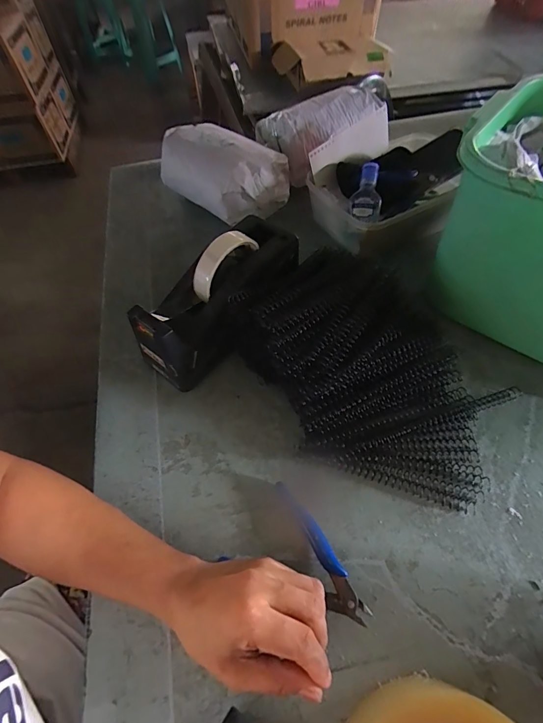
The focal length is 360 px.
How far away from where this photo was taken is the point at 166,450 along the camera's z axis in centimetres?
37.2

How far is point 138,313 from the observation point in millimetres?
359

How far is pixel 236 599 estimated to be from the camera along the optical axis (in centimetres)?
23.5

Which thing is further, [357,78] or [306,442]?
[357,78]

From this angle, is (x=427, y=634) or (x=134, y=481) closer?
(x=427, y=634)

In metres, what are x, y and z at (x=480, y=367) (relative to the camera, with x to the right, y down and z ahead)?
(0.234, 0.007, 0.405)

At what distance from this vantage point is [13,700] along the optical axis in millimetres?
200

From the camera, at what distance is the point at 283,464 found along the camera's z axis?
13.97 inches

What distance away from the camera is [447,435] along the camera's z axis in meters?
0.36

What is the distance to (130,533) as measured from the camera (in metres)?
0.30

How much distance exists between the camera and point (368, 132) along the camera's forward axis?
21.08 inches

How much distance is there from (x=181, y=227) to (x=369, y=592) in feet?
1.87

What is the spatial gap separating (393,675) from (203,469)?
221mm

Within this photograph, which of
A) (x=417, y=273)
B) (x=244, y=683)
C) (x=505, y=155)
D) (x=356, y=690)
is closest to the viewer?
(x=244, y=683)

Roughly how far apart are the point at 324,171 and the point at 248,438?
1.389 feet

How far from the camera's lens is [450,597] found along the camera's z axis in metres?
0.29

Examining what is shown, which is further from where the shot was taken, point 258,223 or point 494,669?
point 258,223

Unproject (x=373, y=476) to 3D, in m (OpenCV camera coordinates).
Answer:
(0.097, 0.109, 0.342)

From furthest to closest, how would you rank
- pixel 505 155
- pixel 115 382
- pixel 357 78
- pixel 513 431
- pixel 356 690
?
pixel 357 78
pixel 115 382
pixel 513 431
pixel 505 155
pixel 356 690

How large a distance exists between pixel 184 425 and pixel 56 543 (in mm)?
149

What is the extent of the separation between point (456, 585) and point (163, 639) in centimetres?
23.8

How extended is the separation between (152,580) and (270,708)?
0.399ft

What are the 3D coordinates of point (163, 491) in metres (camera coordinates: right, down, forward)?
(-0.104, 0.125, 0.349)
